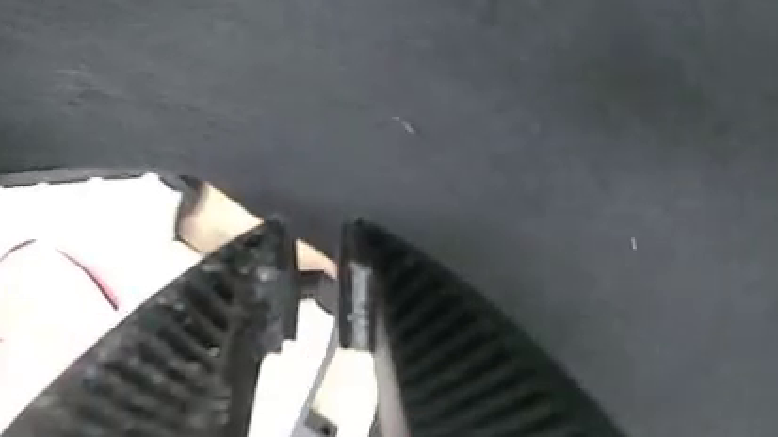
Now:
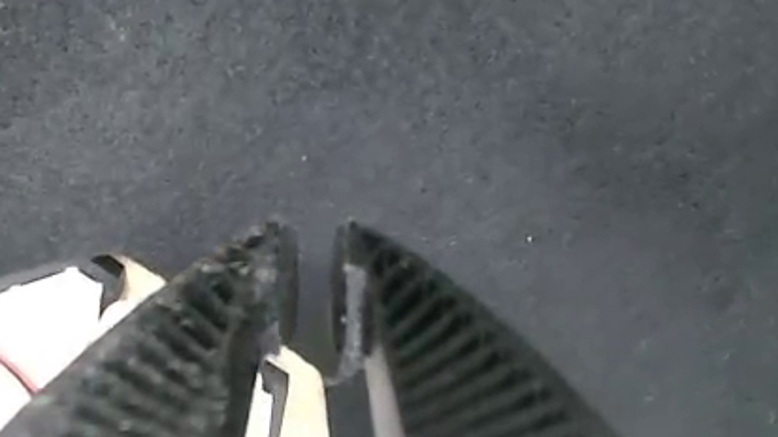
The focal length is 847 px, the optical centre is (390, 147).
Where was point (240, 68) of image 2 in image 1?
[346, 24]
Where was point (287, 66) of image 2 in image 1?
[397, 32]
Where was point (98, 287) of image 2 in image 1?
[177, 196]
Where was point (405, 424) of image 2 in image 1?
on the gripper
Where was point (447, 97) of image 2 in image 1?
[564, 93]
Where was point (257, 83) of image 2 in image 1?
[362, 42]
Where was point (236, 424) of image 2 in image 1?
on the gripper
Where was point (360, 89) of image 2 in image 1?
[471, 68]
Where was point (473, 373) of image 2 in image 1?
on the gripper
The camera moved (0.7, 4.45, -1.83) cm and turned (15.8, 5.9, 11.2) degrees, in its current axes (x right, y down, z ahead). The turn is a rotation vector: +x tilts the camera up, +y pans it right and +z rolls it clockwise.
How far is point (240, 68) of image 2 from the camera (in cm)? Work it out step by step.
Same point in image 1: (346, 24)
Lens distortion: small
With the camera's turn undone = (346, 24) rotated by (-15.8, -5.9, -11.2) degrees = (257, 277)
Shift in y = 277 - 68 = 209 px
Pixels from centre = 277 - 147 = 130 px
Depth = (focal length * move down - pixels from centre * move ahead) / shift = (847 * 4.45 - 130 * (-1.83)) / 209 = (3769.15 - (-237.9)) / 209 = 4007.05 / 209 = 19.2 cm
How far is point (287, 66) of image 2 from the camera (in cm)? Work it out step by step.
Same point in image 1: (397, 32)
Lens distortion: small
With the camera's turn undone = (397, 32) rotated by (-15.8, -5.9, -11.2) degrees = (310, 275)
Shift in y = 275 - 66 = 209 px
Pixels from centre = 275 - 147 = 128 px
Depth = (focal length * move down - pixels from centre * move ahead) / shift = (847 * 4.45 - 128 * (-1.83)) / 209 = (3769.15 - (-234.24)) / 209 = 4003.39 / 209 = 19.2 cm
